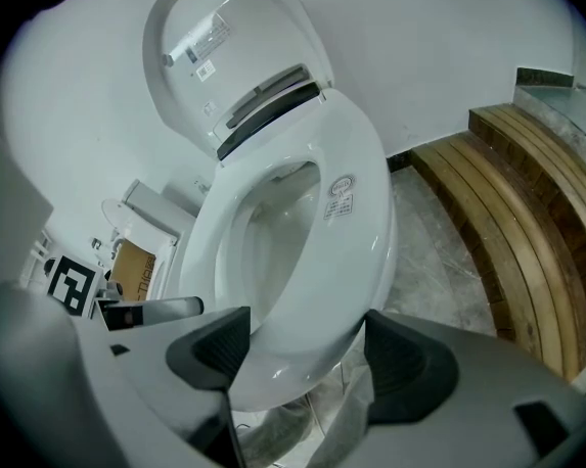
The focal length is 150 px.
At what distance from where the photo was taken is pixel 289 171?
34.6 centimetres

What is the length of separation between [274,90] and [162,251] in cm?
87.5

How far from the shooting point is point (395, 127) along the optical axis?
1.487 feet

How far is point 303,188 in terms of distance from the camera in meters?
0.416

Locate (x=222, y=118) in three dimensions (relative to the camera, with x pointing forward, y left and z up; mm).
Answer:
(354, 202, 322)

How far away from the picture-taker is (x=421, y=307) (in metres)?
0.339

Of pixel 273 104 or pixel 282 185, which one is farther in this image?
pixel 282 185

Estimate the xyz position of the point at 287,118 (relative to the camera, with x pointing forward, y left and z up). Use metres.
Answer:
(0.271, 0.014, 0.236)

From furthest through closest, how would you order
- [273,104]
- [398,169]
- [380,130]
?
[398,169], [380,130], [273,104]

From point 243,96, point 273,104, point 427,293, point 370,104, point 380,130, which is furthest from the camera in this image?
point 380,130

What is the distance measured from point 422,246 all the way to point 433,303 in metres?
0.189

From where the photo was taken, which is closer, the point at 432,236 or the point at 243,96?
the point at 243,96

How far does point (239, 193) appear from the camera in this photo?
323mm

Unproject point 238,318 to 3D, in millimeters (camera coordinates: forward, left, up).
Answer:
(73, 29, -44)

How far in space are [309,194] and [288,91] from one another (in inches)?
10.33

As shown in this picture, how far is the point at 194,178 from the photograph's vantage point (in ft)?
2.193

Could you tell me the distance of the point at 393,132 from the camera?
47.1 cm

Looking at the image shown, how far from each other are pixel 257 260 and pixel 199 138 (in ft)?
1.284

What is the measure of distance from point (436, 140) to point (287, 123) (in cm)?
67.1

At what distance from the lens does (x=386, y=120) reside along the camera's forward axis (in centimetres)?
43.9

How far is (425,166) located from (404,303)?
0.515 metres

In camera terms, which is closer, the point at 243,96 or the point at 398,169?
the point at 243,96

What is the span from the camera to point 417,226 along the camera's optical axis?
0.454 m
